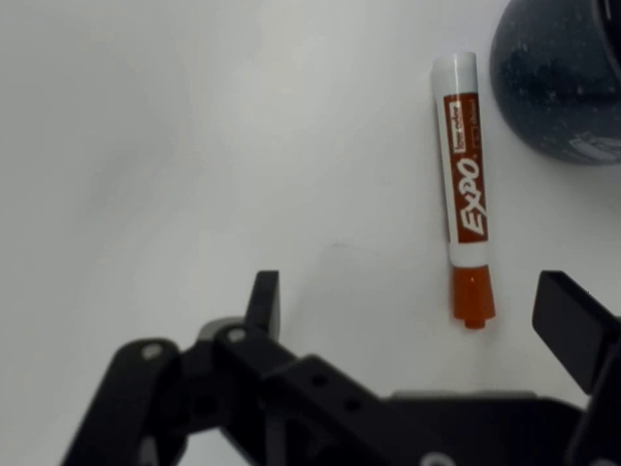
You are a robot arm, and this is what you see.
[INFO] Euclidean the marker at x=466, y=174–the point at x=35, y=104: 19.7 cm.
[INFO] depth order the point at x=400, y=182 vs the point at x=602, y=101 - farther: The point at x=400, y=182.
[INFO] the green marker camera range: No green marker visible.
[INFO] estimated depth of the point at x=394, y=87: 21.9 cm.
